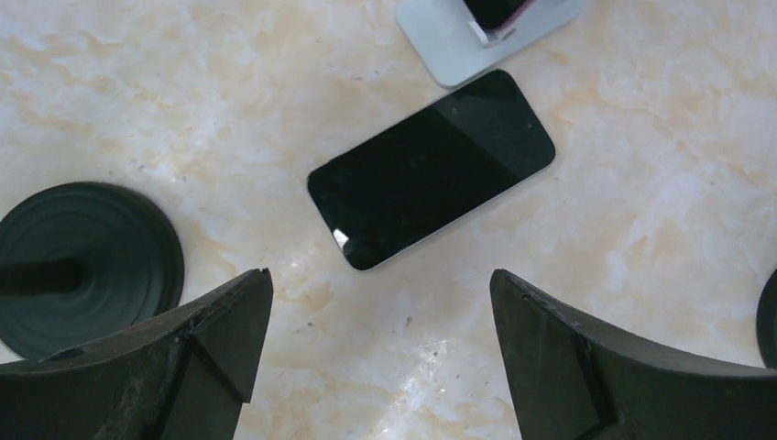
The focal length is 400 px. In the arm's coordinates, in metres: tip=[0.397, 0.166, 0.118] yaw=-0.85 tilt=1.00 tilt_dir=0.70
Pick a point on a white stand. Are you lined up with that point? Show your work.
White stand: pixel (460, 49)
Where the gripper would land if lowered straight down: (376, 276)
Offset right in the image ≈ 0.053 m
Offset up in the image ≈ 0.142 m
Image right, in the arm's axes = (cos(yaw), sin(yaw)) = (cos(-0.85), sin(-0.85)) = (0.660, -0.751)
Image up, in the arm's axes = (-sin(yaw), cos(yaw)) = (0.751, 0.660)
Move = offset right * image right + offset up * image up = 0.053 * (0.660, -0.751) + 0.142 * (0.751, 0.660) = (0.142, 0.054) m
Target = tip + move = (0.397, 0.166) + (0.142, 0.054) = (0.539, 0.220) m
Distance to move = sqrt(0.142^2 + 0.054^2) = 0.152 m
Lined up (within 0.02 m)? 0.152 >= 0.02, so no
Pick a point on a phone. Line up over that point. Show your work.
Phone: pixel (392, 190)
Where the gripper would land if lowered straight down: (376, 276)
Offset right in the image ≈ 0.010 m
Offset up in the image ≈ 0.052 m
Image right, in the arm's axes = (cos(yaw), sin(yaw)) = (cos(-0.85), sin(-0.85)) = (0.660, -0.751)
Image up, in the arm's axes = (-sin(yaw), cos(yaw)) = (0.751, 0.660)
Move = offset right * image right + offset up * image up = 0.010 * (0.660, -0.751) + 0.052 * (0.751, 0.660) = (0.046, 0.027) m
Target = tip + move = (0.397, 0.166) + (0.046, 0.027) = (0.443, 0.193) m
Distance to move = sqrt(0.046^2 + 0.027^2) = 0.053 m
Lined up already (within 0.02 m)? 0.053 >= 0.02, so no
